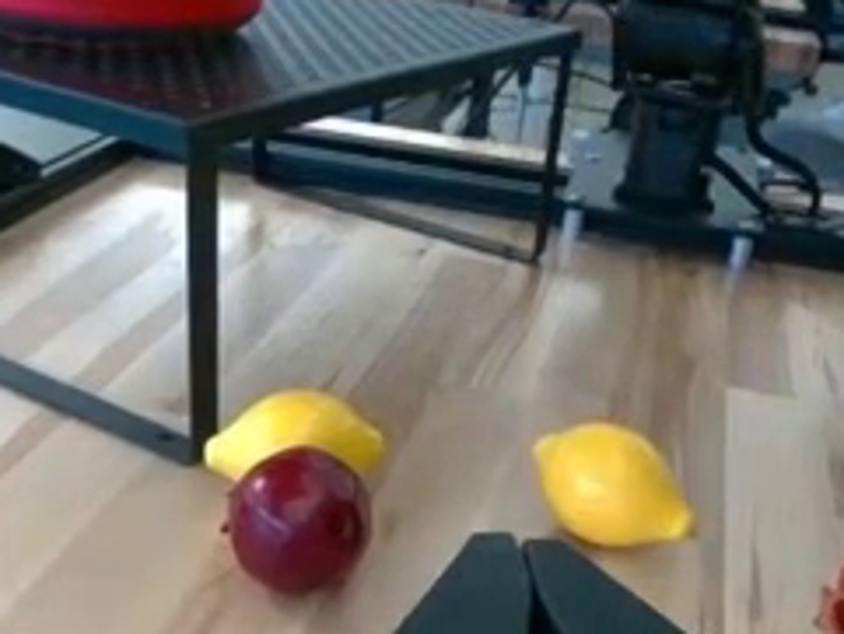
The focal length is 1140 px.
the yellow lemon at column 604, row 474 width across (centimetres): 4.5
